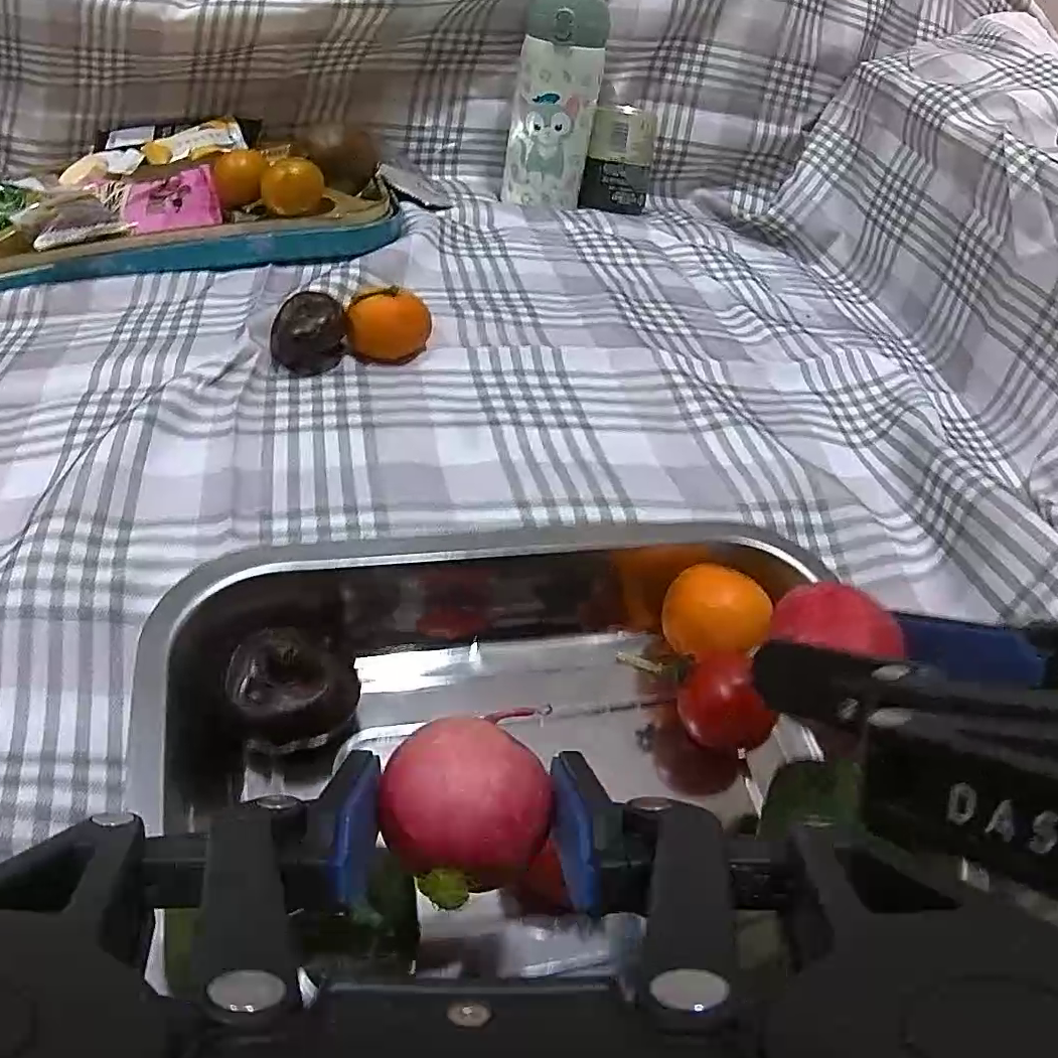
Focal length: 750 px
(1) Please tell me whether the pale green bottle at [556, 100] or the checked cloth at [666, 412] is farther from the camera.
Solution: pale green bottle
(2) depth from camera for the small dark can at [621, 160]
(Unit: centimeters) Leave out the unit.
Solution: 51.8
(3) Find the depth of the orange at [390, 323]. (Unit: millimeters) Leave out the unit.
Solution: 338
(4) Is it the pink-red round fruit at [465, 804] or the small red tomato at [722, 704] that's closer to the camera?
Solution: pink-red round fruit
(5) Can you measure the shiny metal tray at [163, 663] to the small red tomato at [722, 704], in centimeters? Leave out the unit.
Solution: 17.7
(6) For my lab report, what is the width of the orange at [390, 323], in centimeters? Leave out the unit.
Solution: 4.2
